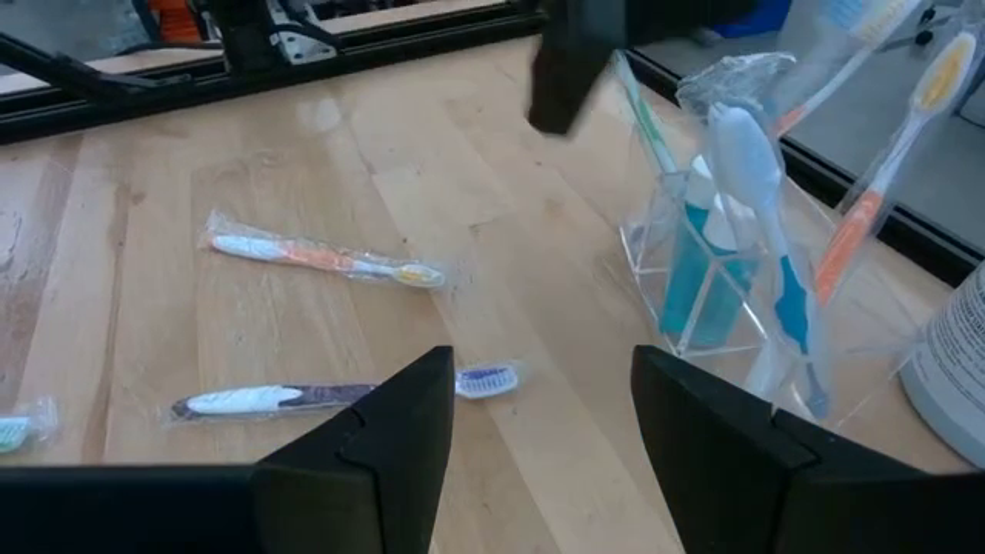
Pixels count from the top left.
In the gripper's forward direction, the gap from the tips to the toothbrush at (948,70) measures 12 cm.
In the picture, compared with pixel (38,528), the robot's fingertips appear higher.
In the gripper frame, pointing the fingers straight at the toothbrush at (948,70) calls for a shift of 17 cm right and 7 cm up.
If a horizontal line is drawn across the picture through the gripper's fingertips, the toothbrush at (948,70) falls above it.
